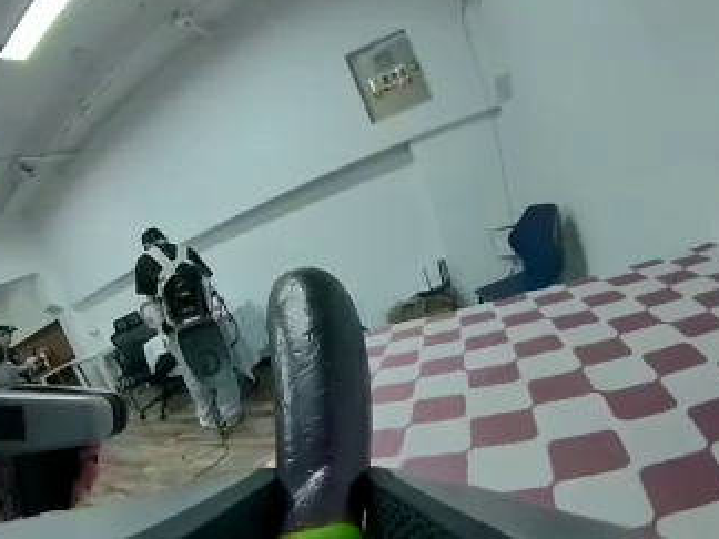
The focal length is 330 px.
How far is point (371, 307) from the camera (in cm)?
278.4
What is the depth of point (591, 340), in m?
0.476
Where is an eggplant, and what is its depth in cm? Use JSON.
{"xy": [316, 333], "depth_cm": 11.3}
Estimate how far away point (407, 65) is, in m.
2.019
